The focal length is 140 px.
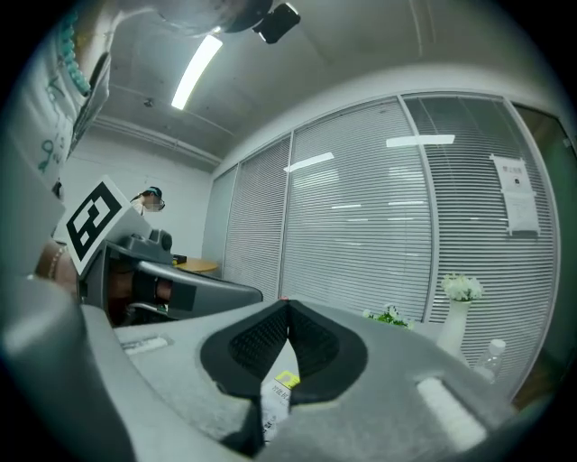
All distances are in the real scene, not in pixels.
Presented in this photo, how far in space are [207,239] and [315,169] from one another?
2.33 meters

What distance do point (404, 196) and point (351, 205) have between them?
361mm

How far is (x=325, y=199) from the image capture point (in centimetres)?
104.3

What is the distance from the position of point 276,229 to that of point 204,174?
8.586 ft

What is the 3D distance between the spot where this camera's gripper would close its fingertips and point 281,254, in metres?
1.12

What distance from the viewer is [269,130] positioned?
1.68 metres

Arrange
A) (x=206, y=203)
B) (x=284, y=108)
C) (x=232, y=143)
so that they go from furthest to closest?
(x=206, y=203), (x=232, y=143), (x=284, y=108)

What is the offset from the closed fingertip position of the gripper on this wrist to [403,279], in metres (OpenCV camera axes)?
(0.687, 0.228, 0.531)

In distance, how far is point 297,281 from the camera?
1.09m

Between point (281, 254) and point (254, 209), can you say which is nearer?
point (281, 254)

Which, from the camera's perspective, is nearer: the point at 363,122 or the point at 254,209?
the point at 363,122

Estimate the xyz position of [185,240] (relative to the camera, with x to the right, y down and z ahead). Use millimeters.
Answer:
(-2093, 175, 2369)

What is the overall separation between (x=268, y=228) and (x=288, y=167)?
673 millimetres

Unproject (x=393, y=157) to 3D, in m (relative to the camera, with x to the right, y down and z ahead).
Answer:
(0.739, -0.523, 0.743)

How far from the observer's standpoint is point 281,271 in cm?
120.3

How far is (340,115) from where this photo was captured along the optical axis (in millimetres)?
1044

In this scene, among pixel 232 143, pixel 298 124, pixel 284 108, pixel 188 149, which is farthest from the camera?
pixel 232 143

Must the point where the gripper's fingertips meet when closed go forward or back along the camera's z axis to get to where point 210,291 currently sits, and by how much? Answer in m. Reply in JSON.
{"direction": "back", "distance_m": 0.020}

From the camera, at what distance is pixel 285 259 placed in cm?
120.7

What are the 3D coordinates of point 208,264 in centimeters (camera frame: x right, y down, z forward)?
(-114.0, 47.2, 175.3)

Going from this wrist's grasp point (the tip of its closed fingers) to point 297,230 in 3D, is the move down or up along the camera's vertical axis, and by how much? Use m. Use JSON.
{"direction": "up", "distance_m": 0.064}

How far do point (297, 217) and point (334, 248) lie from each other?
42.8cm

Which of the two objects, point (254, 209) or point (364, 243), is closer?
point (364, 243)

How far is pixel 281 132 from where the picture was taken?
1.50 m

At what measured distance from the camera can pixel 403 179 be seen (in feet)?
2.29

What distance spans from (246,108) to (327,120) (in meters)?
2.05

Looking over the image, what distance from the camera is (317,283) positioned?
98.0cm
